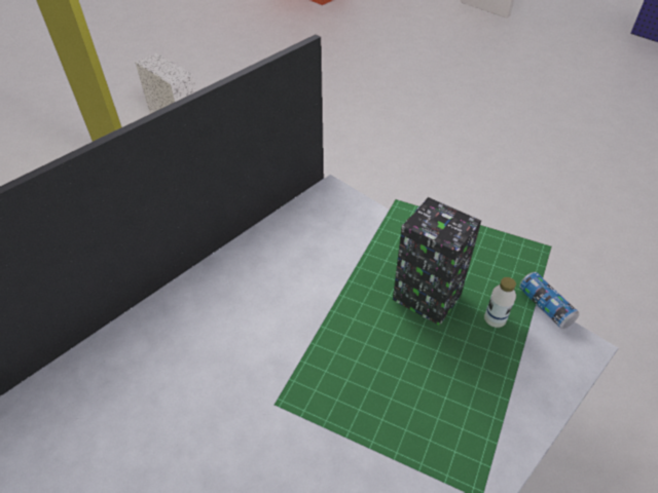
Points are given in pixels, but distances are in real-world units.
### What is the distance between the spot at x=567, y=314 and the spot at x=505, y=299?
15 cm.

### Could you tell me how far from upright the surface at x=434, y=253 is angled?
0 deg.

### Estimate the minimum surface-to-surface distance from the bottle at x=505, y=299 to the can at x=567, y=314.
7 cm.

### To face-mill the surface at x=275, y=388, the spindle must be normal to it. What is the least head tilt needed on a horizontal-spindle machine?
90 deg.

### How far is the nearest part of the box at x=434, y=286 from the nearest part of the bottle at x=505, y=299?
7 cm.

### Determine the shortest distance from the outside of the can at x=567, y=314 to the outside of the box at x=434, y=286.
13 cm.

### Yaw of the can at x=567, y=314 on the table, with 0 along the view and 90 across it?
28 deg.

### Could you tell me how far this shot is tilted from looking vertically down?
43 deg.

